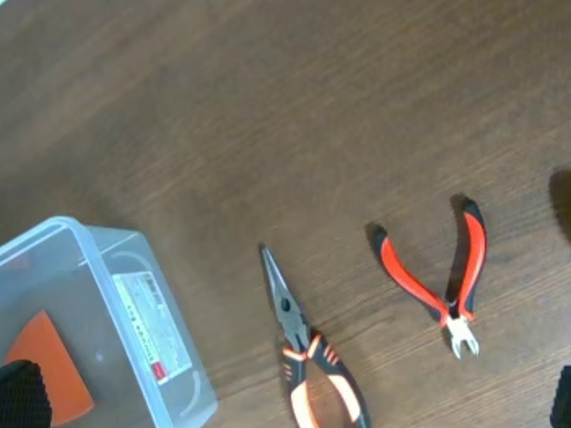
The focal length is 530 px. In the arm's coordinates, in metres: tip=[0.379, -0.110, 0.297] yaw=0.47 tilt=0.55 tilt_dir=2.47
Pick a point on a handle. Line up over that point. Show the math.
Handle: at (404, 279)
Where the gripper would land: (403, 271)
Offset right in the picture ~ 0.001 m
Offset up in the picture ~ -0.005 m
Picture right, in the arm's axes = (cos(yaw), sin(yaw)) = (cos(0.47), sin(0.47)) = (0.892, 0.453)
Picture up, in the arm's axes = (-sin(yaw), cos(yaw)) = (-0.453, 0.892)
Move = offset right * picture right + offset up * picture up = 0.001 * (0.892, 0.453) + (-0.005) * (-0.453, 0.892) = (0.003, -0.004) m
Target = tip + move = (0.379, -0.110) + (0.003, -0.004) = (0.382, -0.114) m
Length of the move = sqrt(0.003**2 + (-0.004)**2) = 0.005 m
Lined up to begin with (within 0.02 m)? 0.005 < 0.02, so yes
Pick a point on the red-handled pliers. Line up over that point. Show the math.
Red-handled pliers: at (451, 311)
Where the gripper would land: (403, 271)
Offset right in the picture ~ 0.033 m
Offset up in the picture ~ -0.027 m
Picture right, in the arm's axes = (cos(yaw), sin(yaw)) = (cos(0.47), sin(0.47)) = (0.892, 0.453)
Picture up, in the arm's axes = (-sin(yaw), cos(yaw)) = (-0.453, 0.892)
Move = offset right * picture right + offset up * picture up = 0.033 * (0.892, 0.453) + (-0.027) * (-0.453, 0.892) = (0.042, -0.009) m
Target = tip + move = (0.379, -0.110) + (0.042, -0.009) = (0.421, -0.119) m
Length of the move = sqrt(0.042**2 + (-0.009)**2) = 0.043 m
Lined up to begin with (within 0.02 m)? 0.043 >= 0.02, so no
